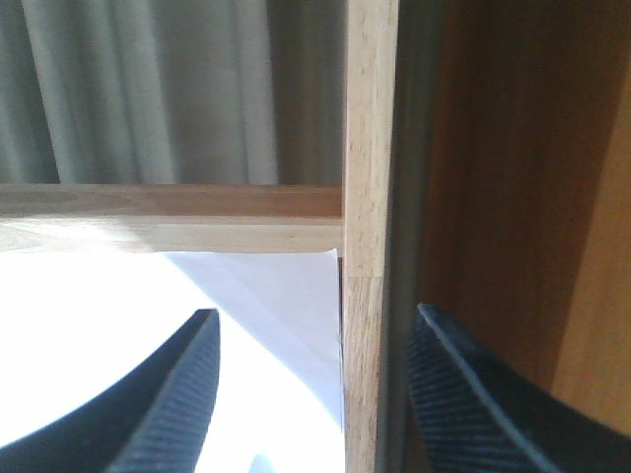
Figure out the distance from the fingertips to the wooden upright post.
Approx. 7.3 centimeters
